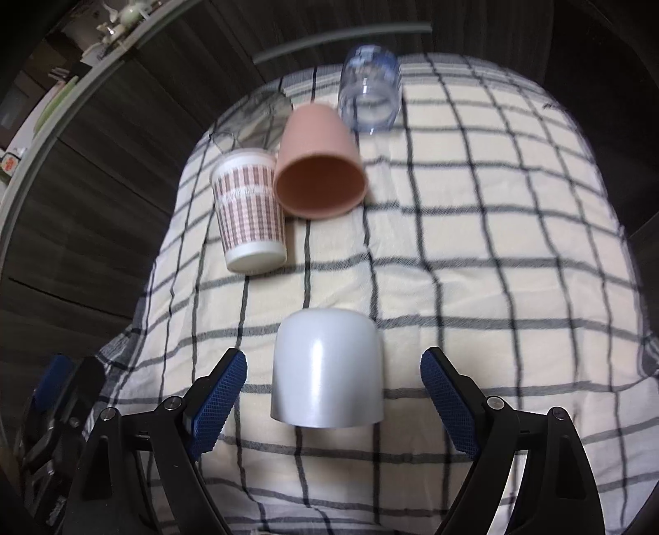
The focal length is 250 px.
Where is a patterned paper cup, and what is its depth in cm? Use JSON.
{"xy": [249, 214], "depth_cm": 18.1}
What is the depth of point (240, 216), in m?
0.18
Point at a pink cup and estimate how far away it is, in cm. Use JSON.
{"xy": [319, 164], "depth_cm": 20.0}
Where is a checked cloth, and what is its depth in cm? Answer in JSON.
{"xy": [473, 255], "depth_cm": 17.6}
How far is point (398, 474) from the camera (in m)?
0.14
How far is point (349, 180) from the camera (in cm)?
19.8
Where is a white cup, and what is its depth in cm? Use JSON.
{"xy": [327, 368], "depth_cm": 12.2}
